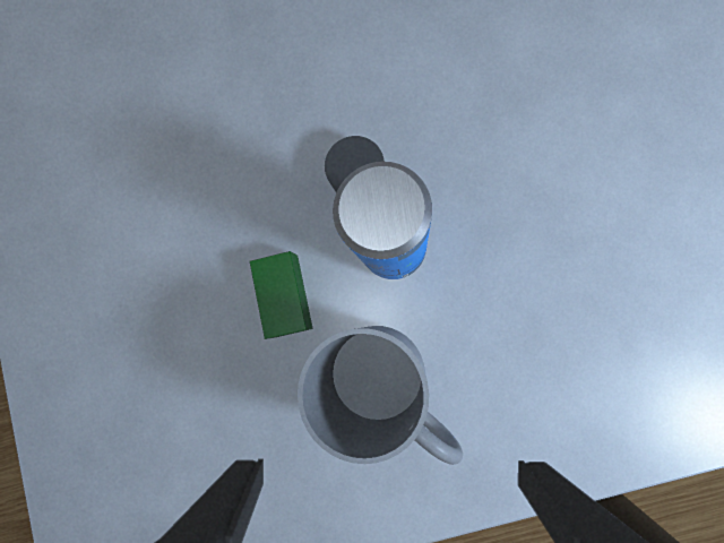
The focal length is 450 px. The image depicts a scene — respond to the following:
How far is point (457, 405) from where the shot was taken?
1.152 ft

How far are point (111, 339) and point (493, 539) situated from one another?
895 mm

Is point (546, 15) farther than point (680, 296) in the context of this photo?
Yes

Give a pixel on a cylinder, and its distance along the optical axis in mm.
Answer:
[350,157], 356 mm

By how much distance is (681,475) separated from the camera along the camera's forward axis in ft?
1.077

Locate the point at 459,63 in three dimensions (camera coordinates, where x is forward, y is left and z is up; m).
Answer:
(0.379, -0.082, 0.173)

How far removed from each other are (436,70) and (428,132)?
5.4 centimetres

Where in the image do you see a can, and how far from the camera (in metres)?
(385, 217), 0.236 metres

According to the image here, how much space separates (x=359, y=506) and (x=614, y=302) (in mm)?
251

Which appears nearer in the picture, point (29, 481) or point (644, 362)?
point (644, 362)

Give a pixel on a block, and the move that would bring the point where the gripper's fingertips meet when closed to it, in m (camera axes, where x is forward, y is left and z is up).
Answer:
(281,294), offset (0.236, 0.070, 0.033)

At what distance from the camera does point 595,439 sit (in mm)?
337

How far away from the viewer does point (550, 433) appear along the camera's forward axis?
34.1 centimetres

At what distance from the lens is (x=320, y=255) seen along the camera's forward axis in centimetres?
37.6

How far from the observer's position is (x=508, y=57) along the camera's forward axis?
375mm

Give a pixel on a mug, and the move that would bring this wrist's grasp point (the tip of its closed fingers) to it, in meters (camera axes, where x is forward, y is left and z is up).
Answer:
(370, 398), offset (0.240, 0.001, -0.049)

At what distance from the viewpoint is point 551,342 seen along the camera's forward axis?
1.142ft

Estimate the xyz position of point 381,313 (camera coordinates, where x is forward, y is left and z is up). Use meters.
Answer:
(0.365, -0.016, -0.034)

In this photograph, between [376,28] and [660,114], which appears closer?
[660,114]

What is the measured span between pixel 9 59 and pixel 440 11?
404 mm

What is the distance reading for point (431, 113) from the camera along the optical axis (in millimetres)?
377
